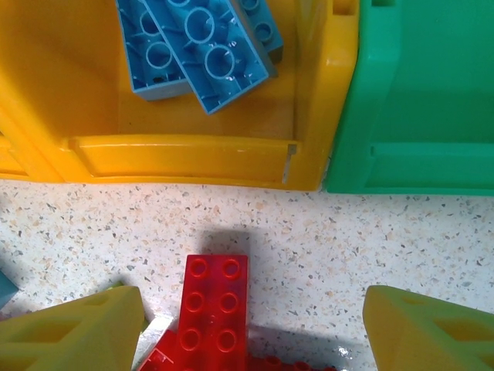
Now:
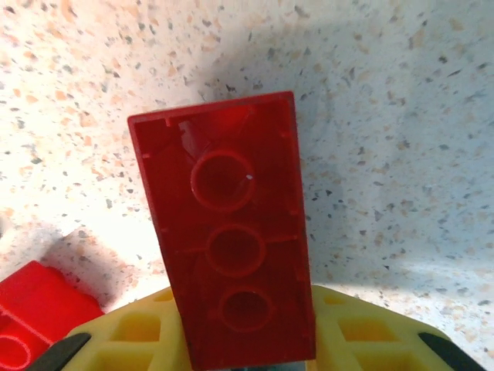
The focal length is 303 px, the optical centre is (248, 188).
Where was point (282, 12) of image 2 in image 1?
[323, 220]
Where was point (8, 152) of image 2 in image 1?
[167, 276]
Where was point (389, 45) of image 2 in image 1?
[375, 238]
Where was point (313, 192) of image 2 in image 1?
[337, 310]
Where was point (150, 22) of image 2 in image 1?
[257, 219]
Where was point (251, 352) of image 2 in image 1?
out of view
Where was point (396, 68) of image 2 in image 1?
[379, 248]
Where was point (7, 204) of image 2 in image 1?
[158, 305]
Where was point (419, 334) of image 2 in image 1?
on the gripper
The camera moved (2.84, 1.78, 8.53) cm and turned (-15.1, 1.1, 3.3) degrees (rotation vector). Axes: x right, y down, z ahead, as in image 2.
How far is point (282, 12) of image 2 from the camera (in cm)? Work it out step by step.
Same point in image 1: (323, 220)
Lens distortion: small
With the camera's turn undone = (323, 220) rotated by (15.1, -1.1, -3.3) degrees = (317, 135)
Parallax in y = 135 − 12 = 123 px
Pixels from centre = 135 − 188 = -53 px
Depth = (focal length × move down − pixels from centre × move ahead) ÷ parallax = (303 × 1.78 − (-53) × 8.53) ÷ 123 = (539.34 − (-452.09)) ÷ 123 = 991.43 ÷ 123 = 8.1 cm
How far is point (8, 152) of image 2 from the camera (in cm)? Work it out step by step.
Same point in image 1: (167, 276)
Lens distortion: small
With the camera's turn undone = (167, 276) rotated by (15.1, -1.1, -3.3) degrees = (167, 199)
Parallax in x = 167 − 8 = 159 px
Pixels from centre = 167 − 248 = -81 px
Depth = (focal length × move right − pixels from centre × move ahead) ÷ parallax = (303 × 2.84 − (-81) × 8.53) ÷ 159 = (860.52 − (-690.93)) ÷ 159 = 1551.45 ÷ 159 = 9.8 cm
